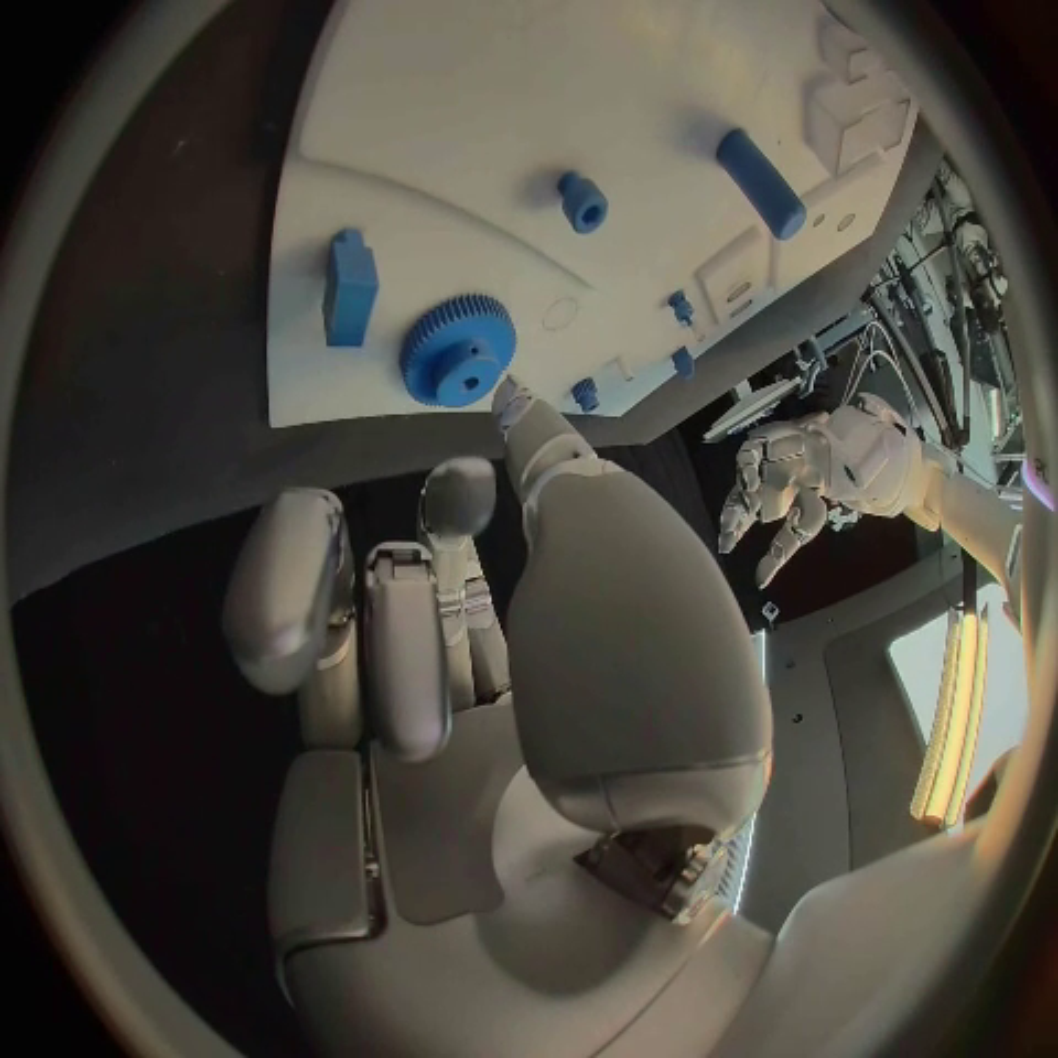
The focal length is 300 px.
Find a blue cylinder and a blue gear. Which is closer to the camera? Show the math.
Blue cylinder: pixel (585, 208), depth ≈ 6.9 cm
Blue gear: pixel (461, 347), depth ≈ 12.2 cm
Compare the depths: 6.9 < 12.2
Closer: blue cylinder
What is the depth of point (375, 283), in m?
0.065
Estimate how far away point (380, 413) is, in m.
0.156
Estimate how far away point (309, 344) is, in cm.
8.9
